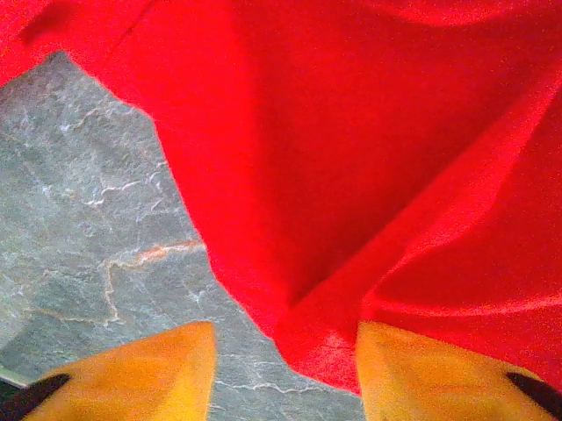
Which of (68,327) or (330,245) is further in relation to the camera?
(68,327)

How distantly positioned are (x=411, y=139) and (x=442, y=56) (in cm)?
1.8

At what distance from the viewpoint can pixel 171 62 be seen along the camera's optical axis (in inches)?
3.40

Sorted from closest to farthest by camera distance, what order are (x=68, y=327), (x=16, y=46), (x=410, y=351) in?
(x=410, y=351)
(x=16, y=46)
(x=68, y=327)

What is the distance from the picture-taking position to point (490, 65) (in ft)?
0.221

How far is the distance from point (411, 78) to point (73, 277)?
0.600ft

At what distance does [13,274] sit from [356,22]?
233 millimetres

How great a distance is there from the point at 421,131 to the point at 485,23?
23 mm

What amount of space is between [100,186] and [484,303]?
0.134 metres

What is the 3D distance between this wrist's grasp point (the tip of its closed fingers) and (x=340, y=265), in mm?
25

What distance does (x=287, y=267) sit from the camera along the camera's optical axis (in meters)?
0.105

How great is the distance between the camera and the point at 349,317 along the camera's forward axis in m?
0.095

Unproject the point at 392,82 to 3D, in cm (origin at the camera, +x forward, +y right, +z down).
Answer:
(7.4, 2.4, -2.7)

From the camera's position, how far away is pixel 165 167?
4.51 inches

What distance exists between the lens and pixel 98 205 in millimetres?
138

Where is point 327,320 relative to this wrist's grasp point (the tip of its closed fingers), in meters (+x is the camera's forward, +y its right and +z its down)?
(0.004, 0.012, -0.003)

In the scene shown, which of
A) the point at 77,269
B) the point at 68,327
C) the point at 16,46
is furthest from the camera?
the point at 68,327

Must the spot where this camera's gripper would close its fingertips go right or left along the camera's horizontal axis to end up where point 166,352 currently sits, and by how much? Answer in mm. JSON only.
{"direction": "left", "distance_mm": 25}

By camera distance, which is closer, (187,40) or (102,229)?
(187,40)

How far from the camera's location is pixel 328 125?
84 millimetres

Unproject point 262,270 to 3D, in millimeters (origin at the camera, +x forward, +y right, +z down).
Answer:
(109, -7, 20)

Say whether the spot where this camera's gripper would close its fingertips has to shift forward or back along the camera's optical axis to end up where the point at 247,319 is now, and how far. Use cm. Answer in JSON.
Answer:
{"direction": "forward", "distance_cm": 4.8}

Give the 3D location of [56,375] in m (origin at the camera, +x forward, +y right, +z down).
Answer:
(0.064, -0.043, 0.032)

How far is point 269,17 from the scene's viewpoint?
7.5cm

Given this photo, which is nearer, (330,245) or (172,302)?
(330,245)

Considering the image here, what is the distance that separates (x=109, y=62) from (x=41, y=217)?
0.332 ft

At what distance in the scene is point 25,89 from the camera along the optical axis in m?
0.119
